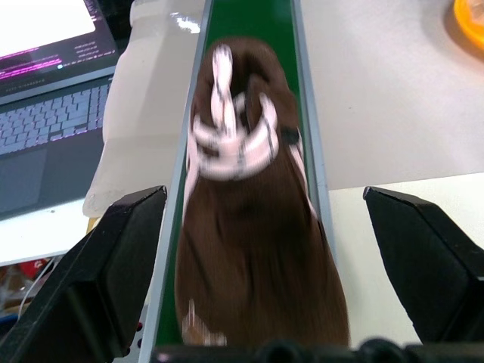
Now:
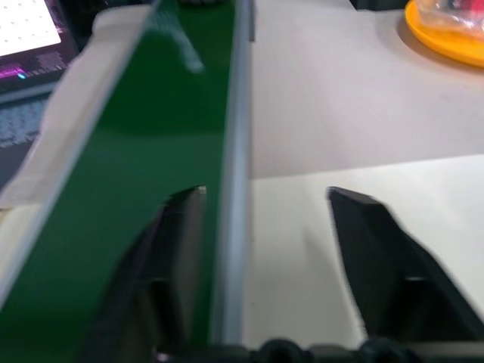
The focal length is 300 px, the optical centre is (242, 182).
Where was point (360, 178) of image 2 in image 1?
[414, 193]
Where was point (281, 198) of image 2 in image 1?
[345, 214]
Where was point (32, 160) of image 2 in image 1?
[103, 169]
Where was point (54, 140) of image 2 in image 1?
[119, 148]
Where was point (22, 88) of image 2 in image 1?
[60, 79]
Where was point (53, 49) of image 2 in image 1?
[88, 38]
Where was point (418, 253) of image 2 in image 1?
on the gripper
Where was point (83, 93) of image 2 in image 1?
[136, 96]
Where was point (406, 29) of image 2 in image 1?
[453, 23]
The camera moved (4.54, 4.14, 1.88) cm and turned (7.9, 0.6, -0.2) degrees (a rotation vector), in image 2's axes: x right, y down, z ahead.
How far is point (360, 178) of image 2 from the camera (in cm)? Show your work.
Same point in image 1: (414, 193)
Lens distortion: small
Without the rotation = (414, 193) rotated by (-7.9, -0.6, 0.2) degrees = (412, 235)
Parallax in y = 235 - 178 = 57 px
Pixels from centre = 235 - 182 = 53 px
Depth = (focal length * move down - pixels from centre * move ahead) / parallax = (300 * 4.14 - 53 * 1.88) / 57 = (1242 - 99.64) / 57 = 1142.36 / 57 = 20.0 cm
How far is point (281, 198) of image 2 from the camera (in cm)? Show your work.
Same point in image 1: (345, 214)
Lens distortion: small
Without the rotation = (345, 214) rotated by (-7.9, -0.6, 0.2) degrees = (344, 257)
Parallax in x = 344 - 281 = 63 px
Pixels from centre = 344 - 242 = 102 px
Depth = (focal length * move right - pixels from centre * move ahead) / parallax = (300 * 4.54 - 102 * 1.88) / 63 = (1362 - 191.76) / 63 = 1170.24 / 63 = 18.6 cm
